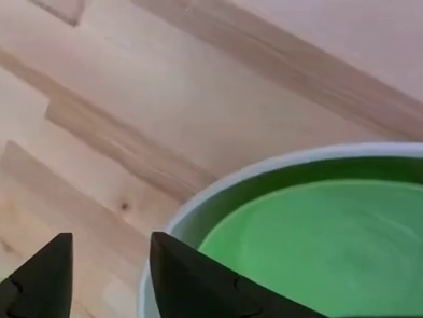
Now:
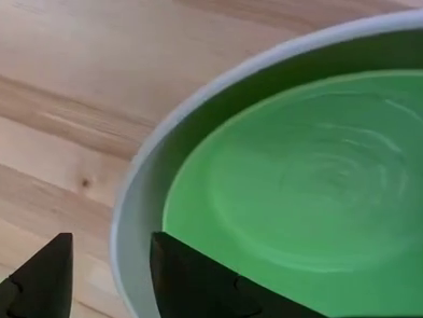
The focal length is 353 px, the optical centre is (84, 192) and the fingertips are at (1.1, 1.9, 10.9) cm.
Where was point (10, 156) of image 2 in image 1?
[62, 165]
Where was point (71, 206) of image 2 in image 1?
[105, 223]
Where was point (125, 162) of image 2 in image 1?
[166, 197]
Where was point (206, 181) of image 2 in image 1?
[240, 234]
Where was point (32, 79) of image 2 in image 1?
[101, 103]
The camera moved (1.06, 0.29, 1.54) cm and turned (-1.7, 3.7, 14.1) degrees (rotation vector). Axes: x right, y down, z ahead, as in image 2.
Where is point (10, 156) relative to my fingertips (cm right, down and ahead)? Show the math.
In image 1: (62, 165)
Lens distortion: small
Corrected for the turn = (62, 165) rotated by (1.7, -3.7, -14.1) degrees = (32, 163)
Disparity in x = 32 - 10 = 22 px
Pixels from centre = 32 - 84 = -52 px
Depth = (focal length · move right - pixels from centre · move ahead) / disparity = (353 · 1.06 - (-52) · 1.54) / 22 = (374.18 - (-80.08)) / 22 = 454.26 / 22 = 20.6 cm
Right of the camera = (x - centre x) · depth / focal length = (10 - 84) · 20.6 / 353 = -4.3 cm
Down from the camera = (y - centre y) · depth / focal length = (156 - 192) · 20.6 / 353 = -2.1 cm
Offset = (right, down, depth) - fingertips = (-4.3, -2.1, 20.6) - (1.1, 1.9, 10.9) = (-5.4, -4.0, 9.7) cm
Between the fingers? no
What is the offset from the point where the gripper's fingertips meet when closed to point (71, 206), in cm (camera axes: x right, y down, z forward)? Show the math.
In image 1: (105, 223)
Lens distortion: small
Corrected for the turn = (105, 223) rotated by (1.7, -3.7, -14.1) degrees = (88, 209)
Disparity in x = 88 - 71 = 17 px
Pixels from centre = 88 - 84 = 4 px
Depth = (focal length · move right - pixels from centre · move ahead) / disparity = (353 · 1.06 - 4 · 1.54) / 17 = (374.18 - 6.16) / 17 = 368.02 / 17 = 21.6 cm
Right of the camera = (x - centre x) · depth / focal length = (71 - 84) · 21.6 / 353 = -0.8 cm
Down from the camera = (y - centre y) · depth / focal length = (206 - 192) · 21.6 / 353 = 0.9 cm
Offset = (right, down, depth) - fingertips = (-0.8, 0.9, 21.6) - (1.1, 1.9, 10.9) = (-1.9, -1.0, 10.7) cm
Between the fingers? no
